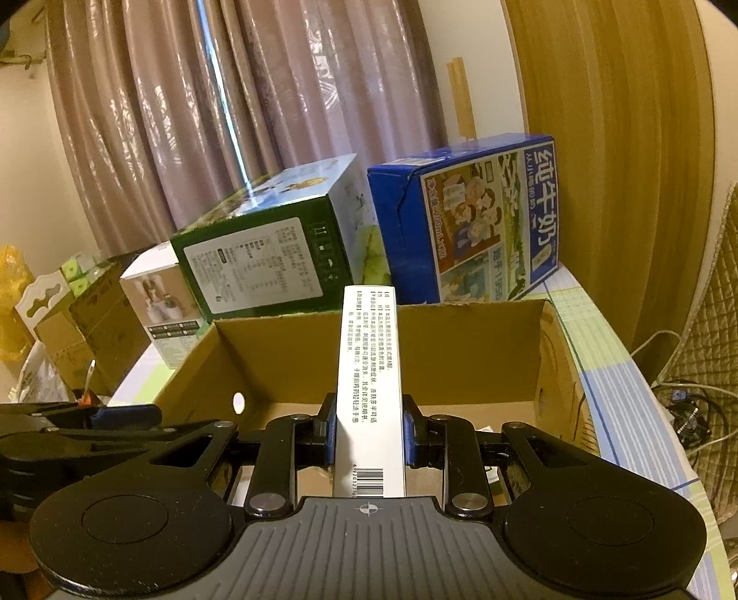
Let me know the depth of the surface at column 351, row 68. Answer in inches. Approximately 41.4 inches
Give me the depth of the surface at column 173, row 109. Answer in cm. Approximately 110.8 centimetres
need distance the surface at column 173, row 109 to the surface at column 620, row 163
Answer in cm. Approximately 157.4 centimetres
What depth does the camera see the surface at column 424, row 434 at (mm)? Approximately 99 millimetres
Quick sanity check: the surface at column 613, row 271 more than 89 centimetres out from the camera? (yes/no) No
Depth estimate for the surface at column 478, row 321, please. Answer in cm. Approximately 28.4 centimetres
